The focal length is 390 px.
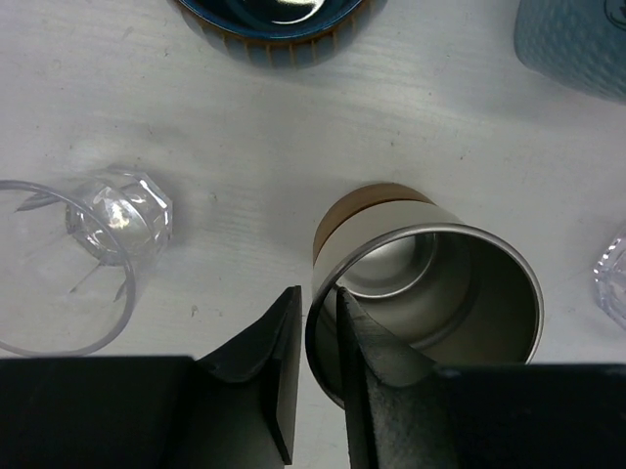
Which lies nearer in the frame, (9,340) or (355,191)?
(355,191)

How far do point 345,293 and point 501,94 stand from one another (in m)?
0.125

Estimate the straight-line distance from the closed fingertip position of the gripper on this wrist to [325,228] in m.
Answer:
0.040

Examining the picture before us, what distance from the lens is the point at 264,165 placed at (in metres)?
0.185

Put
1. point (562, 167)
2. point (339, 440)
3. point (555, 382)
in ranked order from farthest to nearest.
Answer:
point (339, 440), point (562, 167), point (555, 382)

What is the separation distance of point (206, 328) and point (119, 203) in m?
0.081

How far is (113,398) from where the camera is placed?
0.105 ft

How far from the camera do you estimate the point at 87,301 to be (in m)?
0.206

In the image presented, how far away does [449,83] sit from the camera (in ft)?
0.578

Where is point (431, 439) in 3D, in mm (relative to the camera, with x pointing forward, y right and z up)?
(32, 9, -17)

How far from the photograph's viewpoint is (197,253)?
0.200 metres

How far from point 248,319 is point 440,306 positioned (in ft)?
0.341

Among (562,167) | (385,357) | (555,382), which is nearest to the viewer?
(555,382)

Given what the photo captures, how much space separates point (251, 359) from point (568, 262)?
20.4cm

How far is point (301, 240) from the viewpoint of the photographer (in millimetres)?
200

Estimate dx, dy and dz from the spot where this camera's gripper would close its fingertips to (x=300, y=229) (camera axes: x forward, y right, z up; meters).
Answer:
(0.048, -0.009, 0.024)

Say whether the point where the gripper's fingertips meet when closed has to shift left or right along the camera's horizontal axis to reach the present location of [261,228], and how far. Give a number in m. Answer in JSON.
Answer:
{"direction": "left", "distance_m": 0.029}

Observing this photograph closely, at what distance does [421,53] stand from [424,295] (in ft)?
0.366

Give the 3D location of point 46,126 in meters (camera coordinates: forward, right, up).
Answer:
(0.174, -0.125, 0.052)

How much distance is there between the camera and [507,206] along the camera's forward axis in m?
0.199

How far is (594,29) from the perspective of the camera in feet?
0.374

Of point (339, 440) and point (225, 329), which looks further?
point (339, 440)

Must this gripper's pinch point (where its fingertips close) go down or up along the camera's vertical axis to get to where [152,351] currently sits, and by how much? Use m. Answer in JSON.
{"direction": "down", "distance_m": 0.046}

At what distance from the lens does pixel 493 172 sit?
0.630 feet

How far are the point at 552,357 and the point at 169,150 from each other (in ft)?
0.821

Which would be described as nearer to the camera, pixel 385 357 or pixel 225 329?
pixel 385 357

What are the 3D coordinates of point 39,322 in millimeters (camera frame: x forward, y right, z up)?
(209, -155, -45)
